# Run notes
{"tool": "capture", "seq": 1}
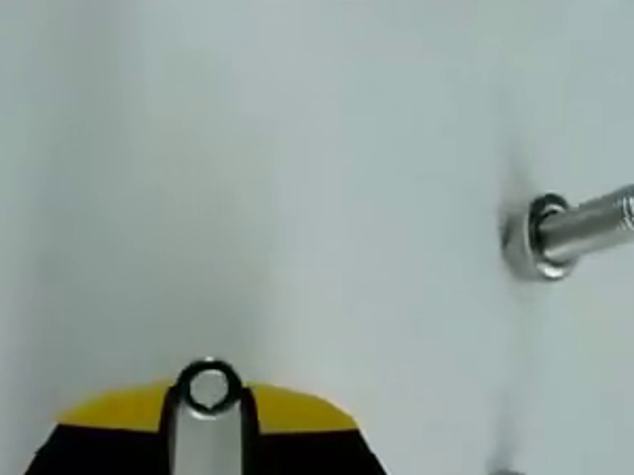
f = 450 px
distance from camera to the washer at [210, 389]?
Around 12.9 centimeters.
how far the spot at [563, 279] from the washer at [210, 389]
Around 15.7 centimeters.
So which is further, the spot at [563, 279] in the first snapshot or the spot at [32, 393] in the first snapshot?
The spot at [563, 279] in the first snapshot.
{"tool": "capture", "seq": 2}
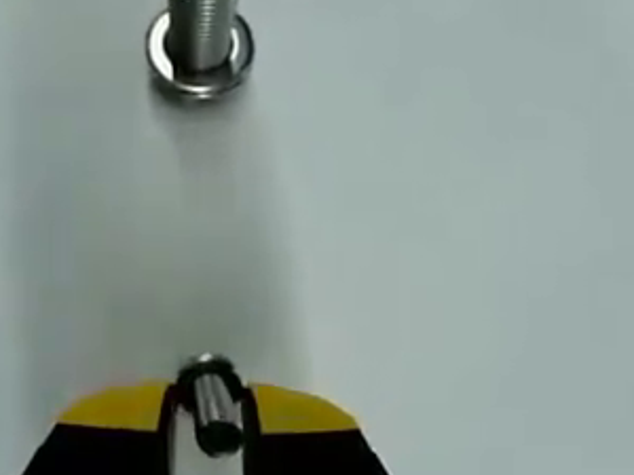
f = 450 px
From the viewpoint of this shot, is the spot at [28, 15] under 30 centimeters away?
Yes.
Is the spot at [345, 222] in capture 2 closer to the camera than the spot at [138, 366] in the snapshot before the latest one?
No.
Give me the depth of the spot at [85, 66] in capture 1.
Around 14.4 centimeters.
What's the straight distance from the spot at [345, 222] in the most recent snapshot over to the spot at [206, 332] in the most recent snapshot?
Around 5.9 centimeters.
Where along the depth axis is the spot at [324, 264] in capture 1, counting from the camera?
Around 15.5 centimeters.
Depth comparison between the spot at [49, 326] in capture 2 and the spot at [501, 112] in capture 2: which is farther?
The spot at [501, 112] in capture 2.
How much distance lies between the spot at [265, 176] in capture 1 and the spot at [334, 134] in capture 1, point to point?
Around 3.2 centimeters.
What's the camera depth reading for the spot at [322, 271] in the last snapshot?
Around 15.0 centimeters.
